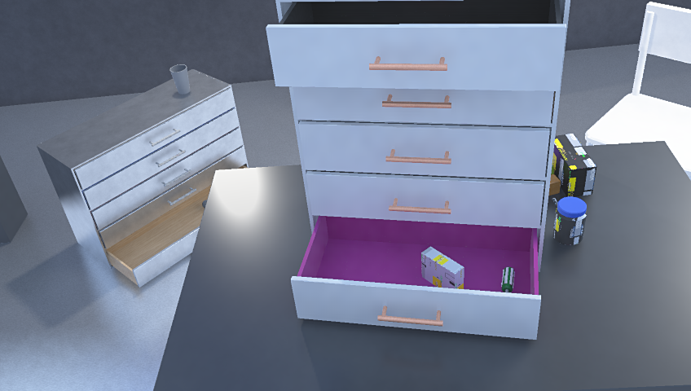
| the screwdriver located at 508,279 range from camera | 1.5 m |
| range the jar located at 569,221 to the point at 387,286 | 0.5 m |
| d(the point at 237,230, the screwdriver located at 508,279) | 0.7 m |
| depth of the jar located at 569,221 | 1.5 m |
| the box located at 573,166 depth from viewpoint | 1.7 m |
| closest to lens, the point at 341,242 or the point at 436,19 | the point at 436,19 |
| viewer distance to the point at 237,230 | 1.7 m |
